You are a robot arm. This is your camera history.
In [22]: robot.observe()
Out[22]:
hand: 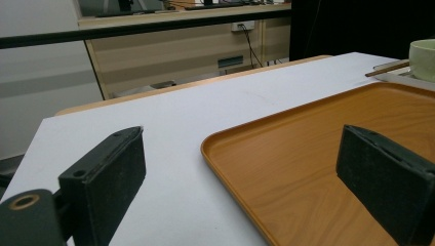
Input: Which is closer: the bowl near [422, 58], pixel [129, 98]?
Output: bowl near [422, 58]
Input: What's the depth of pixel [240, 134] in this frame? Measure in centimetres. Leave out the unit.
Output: 29.3
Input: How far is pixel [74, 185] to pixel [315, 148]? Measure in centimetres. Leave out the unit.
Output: 25.0
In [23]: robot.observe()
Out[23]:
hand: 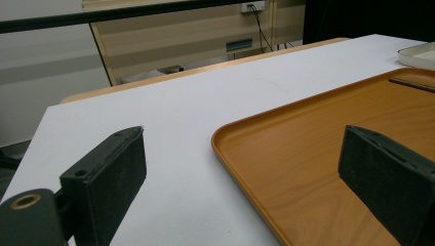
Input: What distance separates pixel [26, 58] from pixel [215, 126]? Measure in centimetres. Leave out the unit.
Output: 128.1
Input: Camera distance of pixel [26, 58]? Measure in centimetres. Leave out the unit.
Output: 109.3
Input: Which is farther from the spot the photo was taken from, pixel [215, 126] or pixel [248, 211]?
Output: pixel [215, 126]
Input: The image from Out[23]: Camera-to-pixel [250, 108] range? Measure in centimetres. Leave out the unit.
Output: 31.9
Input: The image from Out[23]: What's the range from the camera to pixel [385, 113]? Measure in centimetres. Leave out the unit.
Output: 27.4
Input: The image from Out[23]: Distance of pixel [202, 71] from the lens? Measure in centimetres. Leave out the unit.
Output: 52.5
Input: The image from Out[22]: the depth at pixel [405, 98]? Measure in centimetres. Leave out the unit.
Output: 35.6
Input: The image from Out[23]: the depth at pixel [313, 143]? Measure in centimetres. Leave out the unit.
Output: 23.8
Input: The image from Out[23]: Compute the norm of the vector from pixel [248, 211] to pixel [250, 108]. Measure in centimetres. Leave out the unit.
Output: 17.0
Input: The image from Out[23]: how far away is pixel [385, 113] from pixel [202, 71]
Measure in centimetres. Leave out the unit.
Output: 36.7
